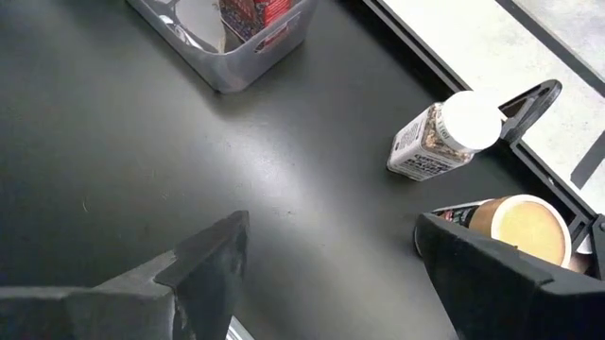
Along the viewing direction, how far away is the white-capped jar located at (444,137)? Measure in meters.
0.222 meters
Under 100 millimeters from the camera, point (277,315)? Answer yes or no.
no
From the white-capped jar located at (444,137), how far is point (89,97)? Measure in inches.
13.0 inches
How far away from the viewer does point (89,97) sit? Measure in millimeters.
303 millimeters
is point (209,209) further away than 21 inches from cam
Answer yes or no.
no
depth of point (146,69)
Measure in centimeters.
31.6 centimeters
